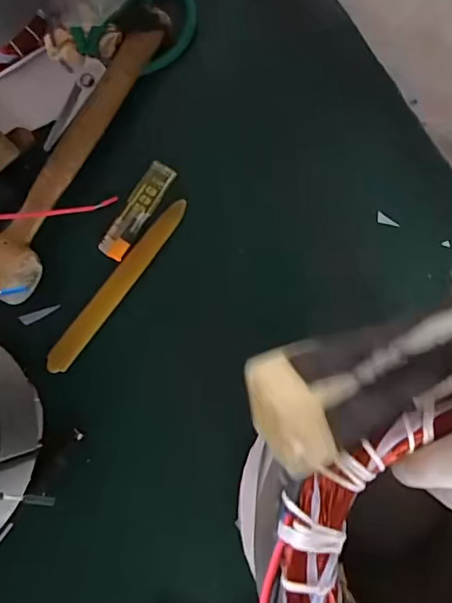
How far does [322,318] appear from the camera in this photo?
41.0cm

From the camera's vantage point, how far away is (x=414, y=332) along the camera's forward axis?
0.555 ft

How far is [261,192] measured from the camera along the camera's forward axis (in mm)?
391

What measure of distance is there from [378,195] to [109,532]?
0.324 metres

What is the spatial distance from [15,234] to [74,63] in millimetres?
162

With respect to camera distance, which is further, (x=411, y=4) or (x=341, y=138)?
(x=411, y=4)

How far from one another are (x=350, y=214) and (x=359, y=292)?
0.212 ft

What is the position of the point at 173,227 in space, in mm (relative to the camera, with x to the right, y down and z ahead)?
(-43, -61, 398)

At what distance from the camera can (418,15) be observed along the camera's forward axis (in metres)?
1.117

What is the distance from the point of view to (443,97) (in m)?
1.172

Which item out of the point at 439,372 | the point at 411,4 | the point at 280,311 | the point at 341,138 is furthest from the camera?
the point at 411,4

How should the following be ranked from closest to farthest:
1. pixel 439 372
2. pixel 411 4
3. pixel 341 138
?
pixel 439 372 < pixel 341 138 < pixel 411 4

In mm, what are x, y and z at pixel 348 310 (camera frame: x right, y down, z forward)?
(102, 7, 404)

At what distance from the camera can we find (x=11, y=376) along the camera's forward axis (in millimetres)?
360

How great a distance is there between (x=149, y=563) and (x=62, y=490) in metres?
0.081

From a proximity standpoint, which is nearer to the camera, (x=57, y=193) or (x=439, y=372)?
(x=439, y=372)

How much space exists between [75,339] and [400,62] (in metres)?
1.125

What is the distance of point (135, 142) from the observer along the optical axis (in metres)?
0.394

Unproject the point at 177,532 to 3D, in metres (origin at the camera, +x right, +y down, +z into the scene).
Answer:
(-0.035, 0.168, 0.377)

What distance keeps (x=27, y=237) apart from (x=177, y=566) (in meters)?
0.265

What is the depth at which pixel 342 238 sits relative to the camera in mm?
392

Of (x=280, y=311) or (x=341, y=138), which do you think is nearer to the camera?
(x=341, y=138)

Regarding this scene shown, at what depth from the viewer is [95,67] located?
1.342 ft
